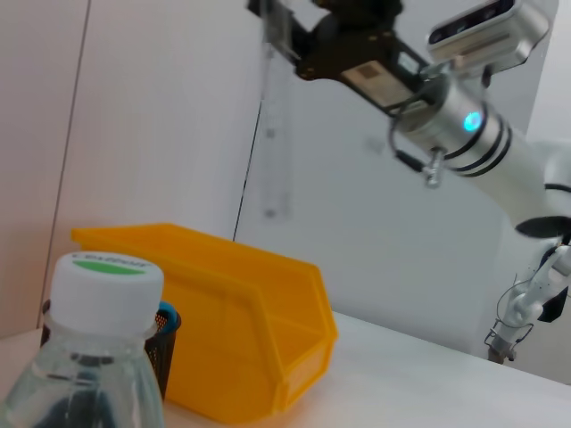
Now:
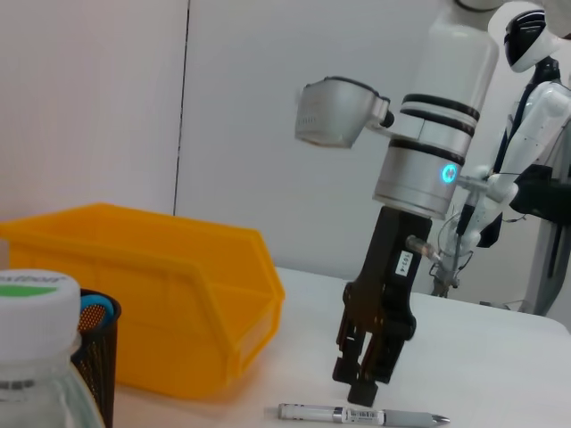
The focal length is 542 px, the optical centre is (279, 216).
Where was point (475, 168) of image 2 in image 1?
[543, 240]
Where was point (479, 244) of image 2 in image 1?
[540, 318]
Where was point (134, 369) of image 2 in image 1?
[182, 387]
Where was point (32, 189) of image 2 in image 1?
[108, 202]
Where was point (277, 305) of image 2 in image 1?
[329, 344]
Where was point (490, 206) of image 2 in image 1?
[555, 278]
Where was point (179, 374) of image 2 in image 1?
[226, 398]
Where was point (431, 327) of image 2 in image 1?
[488, 392]
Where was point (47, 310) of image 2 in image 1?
[133, 290]
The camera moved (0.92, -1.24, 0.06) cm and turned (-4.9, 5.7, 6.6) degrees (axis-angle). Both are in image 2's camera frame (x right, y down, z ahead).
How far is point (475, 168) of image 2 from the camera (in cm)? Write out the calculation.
Match in image 1: (543, 240)
Lens distortion: small
Corrected for the turn = (543, 240) rotated by (4.9, -5.7, -6.6) degrees = (478, 167)
Shift in x = 478 − 475 = 3 px, too small to triangulate
Estimated depth ≈ 227.0 cm
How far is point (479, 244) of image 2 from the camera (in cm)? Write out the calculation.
Match in image 1: (540, 318)
Lens distortion: small
Corrected for the turn = (540, 318) rotated by (4.9, -5.7, -6.6) degrees = (481, 242)
Shift in x = 481 − 479 = 2 px, too small to triangulate
Estimated depth ≈ 199.5 cm
